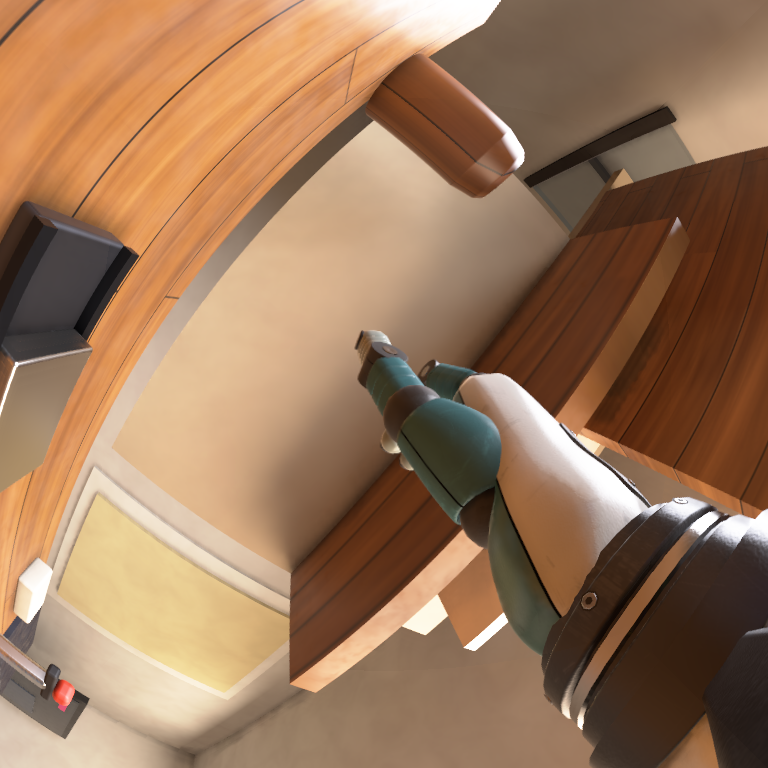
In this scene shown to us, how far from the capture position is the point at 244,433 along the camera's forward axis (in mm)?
644

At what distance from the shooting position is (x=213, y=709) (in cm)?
211.3

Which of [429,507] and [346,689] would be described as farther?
[346,689]

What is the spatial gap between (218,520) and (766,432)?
0.892 meters

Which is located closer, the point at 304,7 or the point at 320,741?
the point at 304,7

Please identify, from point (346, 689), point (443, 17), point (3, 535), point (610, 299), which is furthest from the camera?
point (346, 689)

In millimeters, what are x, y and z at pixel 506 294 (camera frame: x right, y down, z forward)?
(247, -181, 694)

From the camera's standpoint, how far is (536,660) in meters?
1.233

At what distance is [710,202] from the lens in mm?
471

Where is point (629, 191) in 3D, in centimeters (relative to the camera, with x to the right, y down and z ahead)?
(71.6, -56.2, 79.2)

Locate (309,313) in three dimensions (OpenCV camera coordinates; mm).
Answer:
(-132, -125, 629)

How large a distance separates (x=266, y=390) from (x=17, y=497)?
45.4 centimetres

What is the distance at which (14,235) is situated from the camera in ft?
0.330

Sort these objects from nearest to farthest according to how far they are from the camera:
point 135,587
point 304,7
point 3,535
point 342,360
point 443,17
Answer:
1. point 304,7
2. point 3,535
3. point 443,17
4. point 342,360
5. point 135,587

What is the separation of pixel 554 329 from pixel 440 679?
1.963 m

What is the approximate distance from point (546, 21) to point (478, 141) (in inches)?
34.00

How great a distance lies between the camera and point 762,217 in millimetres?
333

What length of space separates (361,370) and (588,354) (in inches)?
15.78

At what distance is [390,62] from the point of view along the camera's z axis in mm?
347

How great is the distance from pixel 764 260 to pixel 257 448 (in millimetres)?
935

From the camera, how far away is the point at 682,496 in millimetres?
1201

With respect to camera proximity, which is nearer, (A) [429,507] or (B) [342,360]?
(A) [429,507]

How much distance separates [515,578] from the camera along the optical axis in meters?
0.069
